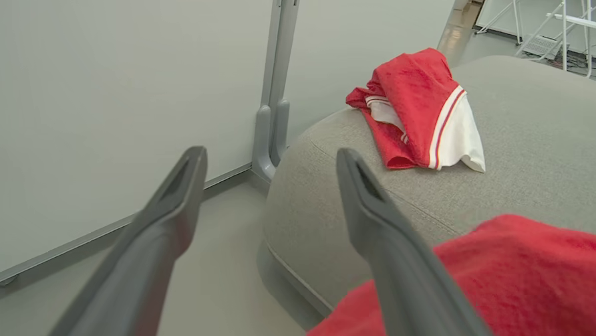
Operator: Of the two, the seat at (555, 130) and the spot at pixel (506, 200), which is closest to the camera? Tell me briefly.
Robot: Going with the spot at pixel (506, 200).
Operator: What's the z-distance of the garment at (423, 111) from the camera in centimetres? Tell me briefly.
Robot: 45.4 centimeters, roughly.
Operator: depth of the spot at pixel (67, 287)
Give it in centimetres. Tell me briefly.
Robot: Maybe 55.7 centimeters.
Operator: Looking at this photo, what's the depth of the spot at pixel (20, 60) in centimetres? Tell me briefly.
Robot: Around 36.1 centimeters.
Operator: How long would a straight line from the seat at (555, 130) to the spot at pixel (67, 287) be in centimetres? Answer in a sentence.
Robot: I'd say 87.9 centimeters.
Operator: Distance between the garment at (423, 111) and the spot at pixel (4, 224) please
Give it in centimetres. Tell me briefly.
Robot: Around 62.8 centimeters, point to point.
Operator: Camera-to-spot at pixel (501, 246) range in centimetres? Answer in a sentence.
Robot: The camera is 13.4 centimeters from the spot at pixel (501, 246).
